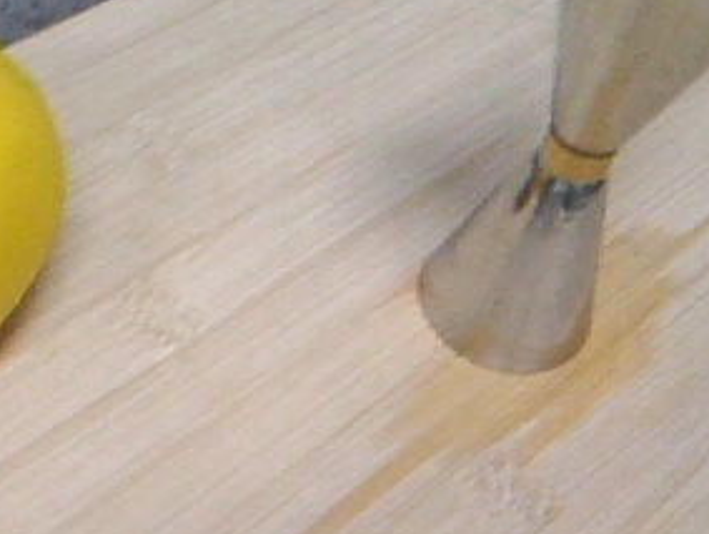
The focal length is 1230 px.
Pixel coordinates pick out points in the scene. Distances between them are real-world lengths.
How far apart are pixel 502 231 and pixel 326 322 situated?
1.70 inches

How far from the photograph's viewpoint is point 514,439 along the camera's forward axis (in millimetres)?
269

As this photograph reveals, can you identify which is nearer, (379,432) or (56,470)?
(56,470)

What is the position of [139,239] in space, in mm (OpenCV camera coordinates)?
(-50, -6, 283)

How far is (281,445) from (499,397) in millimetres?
51

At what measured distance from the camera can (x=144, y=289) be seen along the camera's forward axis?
27.4 cm

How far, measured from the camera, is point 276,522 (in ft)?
0.803

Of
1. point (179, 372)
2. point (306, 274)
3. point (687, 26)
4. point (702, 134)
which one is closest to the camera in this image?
point (687, 26)

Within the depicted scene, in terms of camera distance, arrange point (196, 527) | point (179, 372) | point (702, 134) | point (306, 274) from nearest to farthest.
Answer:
point (196, 527) < point (179, 372) < point (306, 274) < point (702, 134)

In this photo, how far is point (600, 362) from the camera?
0.287 meters

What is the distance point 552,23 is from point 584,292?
0.376 ft

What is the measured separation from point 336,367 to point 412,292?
0.030 metres

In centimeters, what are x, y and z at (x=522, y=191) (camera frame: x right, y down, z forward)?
(3.5, -1.6, 26.5)

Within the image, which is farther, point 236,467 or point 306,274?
point 306,274

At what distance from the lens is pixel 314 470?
0.833ft

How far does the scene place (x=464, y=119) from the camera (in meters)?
0.333

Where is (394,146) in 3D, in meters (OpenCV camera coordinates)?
(0.010, -0.031, 0.321)

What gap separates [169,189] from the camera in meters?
0.295

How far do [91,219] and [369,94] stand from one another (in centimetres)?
8.8

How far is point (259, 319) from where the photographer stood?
0.275m

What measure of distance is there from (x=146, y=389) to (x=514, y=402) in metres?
0.081

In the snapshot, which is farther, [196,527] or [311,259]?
[311,259]

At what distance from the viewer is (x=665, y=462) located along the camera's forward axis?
0.896 feet
